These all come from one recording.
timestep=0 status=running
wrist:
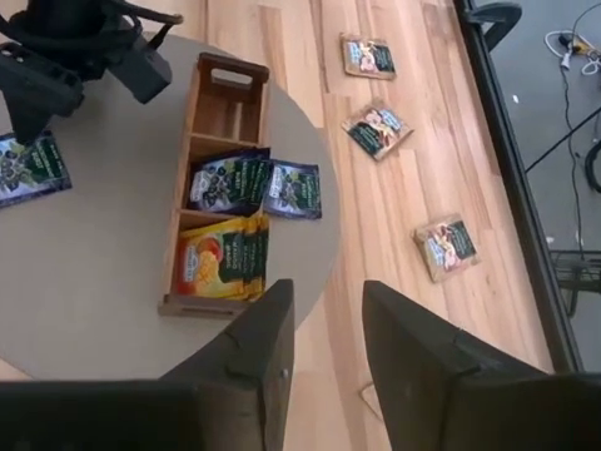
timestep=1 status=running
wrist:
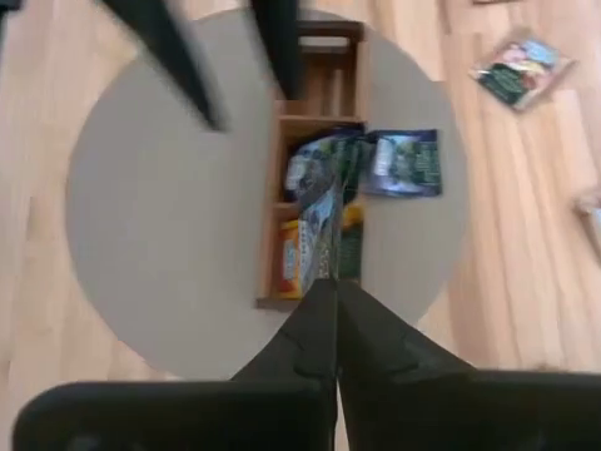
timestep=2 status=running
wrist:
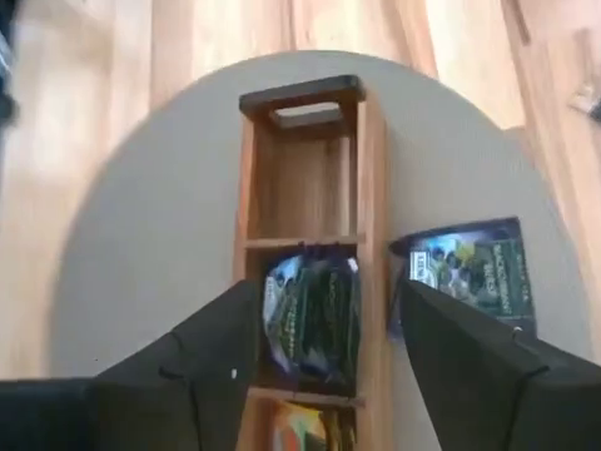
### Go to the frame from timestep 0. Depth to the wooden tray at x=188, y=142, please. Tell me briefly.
Around 36.7 centimetres.

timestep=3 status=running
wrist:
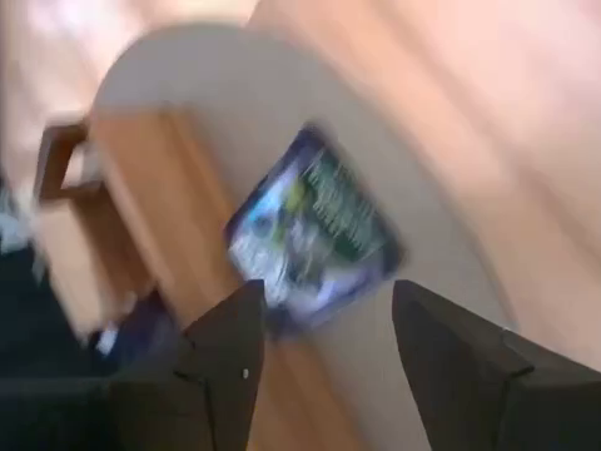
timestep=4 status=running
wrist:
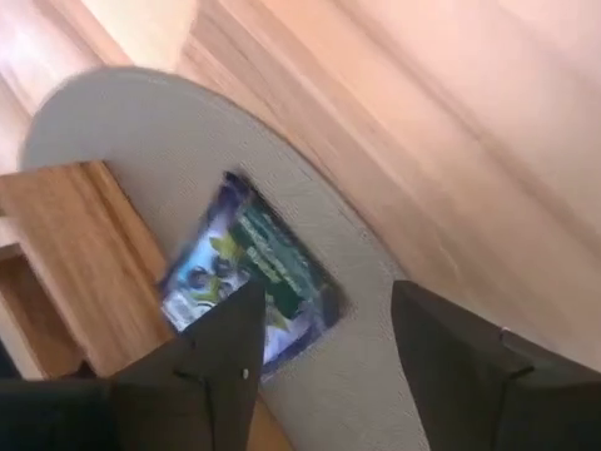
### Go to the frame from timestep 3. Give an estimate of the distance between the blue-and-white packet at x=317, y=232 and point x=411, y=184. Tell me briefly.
Roughly 4.4 centimetres in a straight line.

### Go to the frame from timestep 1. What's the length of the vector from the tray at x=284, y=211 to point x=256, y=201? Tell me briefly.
5.7 centimetres or so.

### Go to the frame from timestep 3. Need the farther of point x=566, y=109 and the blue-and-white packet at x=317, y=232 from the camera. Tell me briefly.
The blue-and-white packet at x=317, y=232 is more distant.

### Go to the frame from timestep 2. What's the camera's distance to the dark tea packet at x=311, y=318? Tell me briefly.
Roughly 19.7 centimetres from the viewpoint.

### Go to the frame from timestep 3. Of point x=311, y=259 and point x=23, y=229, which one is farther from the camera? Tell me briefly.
point x=23, y=229

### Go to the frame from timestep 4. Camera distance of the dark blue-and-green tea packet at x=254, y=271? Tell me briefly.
Its depth is about 14.7 centimetres.

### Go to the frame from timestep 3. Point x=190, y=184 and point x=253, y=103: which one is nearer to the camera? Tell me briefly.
Closer: point x=253, y=103

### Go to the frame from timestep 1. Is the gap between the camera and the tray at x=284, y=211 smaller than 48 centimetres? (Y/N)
Y

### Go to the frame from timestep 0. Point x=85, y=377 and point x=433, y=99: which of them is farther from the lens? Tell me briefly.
The farther one is point x=433, y=99.

